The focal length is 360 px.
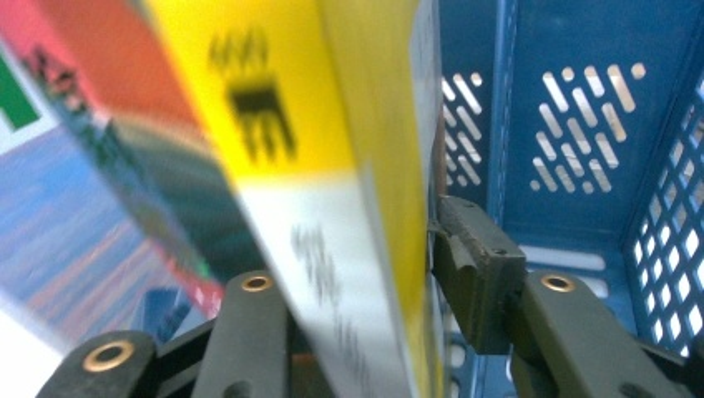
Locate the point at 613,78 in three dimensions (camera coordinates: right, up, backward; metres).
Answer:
(0.145, 0.067, -0.198)

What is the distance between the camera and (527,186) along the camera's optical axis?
10.11 inches

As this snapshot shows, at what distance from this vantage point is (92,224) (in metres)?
0.133

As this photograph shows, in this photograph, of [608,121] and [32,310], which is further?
[608,121]

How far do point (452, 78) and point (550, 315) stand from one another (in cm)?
19.6

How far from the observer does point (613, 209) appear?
244mm

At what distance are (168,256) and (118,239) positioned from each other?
0.069m

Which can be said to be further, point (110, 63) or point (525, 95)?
point (525, 95)

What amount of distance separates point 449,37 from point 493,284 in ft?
0.604

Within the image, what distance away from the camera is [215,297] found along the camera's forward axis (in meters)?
0.087

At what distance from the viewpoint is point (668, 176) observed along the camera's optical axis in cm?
19.6

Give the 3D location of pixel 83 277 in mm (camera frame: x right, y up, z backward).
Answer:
(-96, -28, -129)

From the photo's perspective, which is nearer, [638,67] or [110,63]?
[110,63]

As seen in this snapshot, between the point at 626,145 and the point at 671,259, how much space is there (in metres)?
0.072

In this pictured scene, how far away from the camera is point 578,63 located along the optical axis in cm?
19.9

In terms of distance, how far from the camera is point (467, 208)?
9.4cm

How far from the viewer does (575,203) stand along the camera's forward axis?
0.252 m
